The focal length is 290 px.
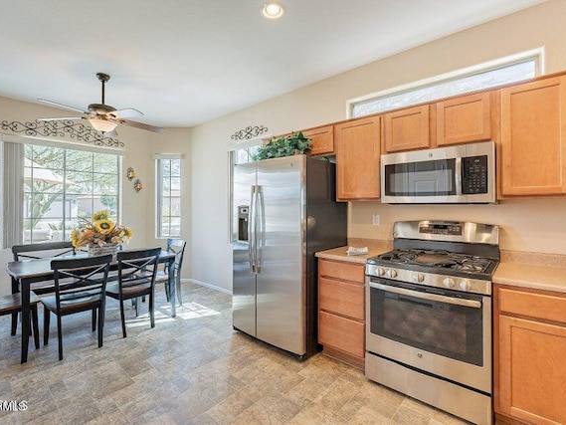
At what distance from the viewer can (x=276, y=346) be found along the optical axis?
2818 millimetres

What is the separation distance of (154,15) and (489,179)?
2817 mm

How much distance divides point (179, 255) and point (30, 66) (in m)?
2.68

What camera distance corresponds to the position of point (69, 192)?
4.45 m

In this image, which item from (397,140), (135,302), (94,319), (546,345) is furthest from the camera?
(135,302)

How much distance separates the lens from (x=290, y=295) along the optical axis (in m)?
2.69

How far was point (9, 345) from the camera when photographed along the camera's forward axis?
2.75m

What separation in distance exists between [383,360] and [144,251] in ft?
8.42

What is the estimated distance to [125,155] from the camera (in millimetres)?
4975

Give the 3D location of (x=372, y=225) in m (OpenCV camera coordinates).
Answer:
(0.92, 0.13, 3.00)

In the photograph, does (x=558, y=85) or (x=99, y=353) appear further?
(x=99, y=353)

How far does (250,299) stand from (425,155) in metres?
2.15

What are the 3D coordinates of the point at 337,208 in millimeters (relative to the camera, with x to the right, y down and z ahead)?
(571, -42, 3033)

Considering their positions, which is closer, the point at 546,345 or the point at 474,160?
the point at 546,345

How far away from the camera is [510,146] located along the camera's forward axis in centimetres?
205

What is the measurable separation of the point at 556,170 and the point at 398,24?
1.60 metres

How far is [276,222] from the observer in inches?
110

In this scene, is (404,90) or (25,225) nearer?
(404,90)

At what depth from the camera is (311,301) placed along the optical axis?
8.91ft

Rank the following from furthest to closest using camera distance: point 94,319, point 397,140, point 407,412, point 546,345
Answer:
point 94,319 > point 397,140 > point 407,412 > point 546,345

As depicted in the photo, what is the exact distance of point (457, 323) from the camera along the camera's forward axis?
194 cm

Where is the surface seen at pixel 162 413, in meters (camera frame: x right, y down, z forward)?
(-0.82, 1.36, 1.92)

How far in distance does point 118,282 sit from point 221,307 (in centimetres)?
151
